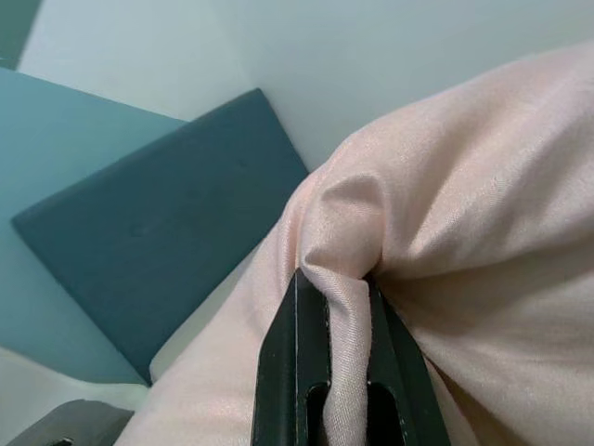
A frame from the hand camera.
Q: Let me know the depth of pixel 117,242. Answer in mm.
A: 880 millimetres.
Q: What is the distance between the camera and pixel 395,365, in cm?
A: 6.6 centimetres.
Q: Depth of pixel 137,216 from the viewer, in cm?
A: 90.5 centimetres.
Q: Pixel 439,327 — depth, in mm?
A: 90 millimetres.
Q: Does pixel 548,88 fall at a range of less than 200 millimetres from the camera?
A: Yes.
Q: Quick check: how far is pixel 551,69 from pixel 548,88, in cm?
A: 0.8 centimetres.
